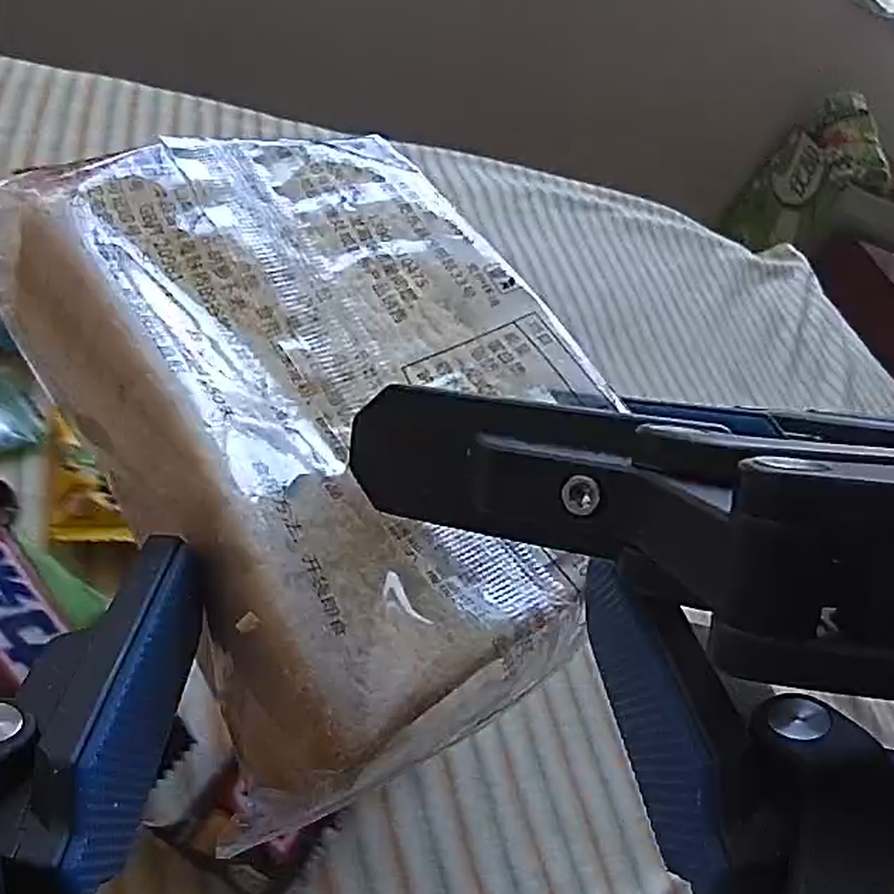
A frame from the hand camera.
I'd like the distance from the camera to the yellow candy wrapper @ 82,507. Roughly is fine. 201 millimeters
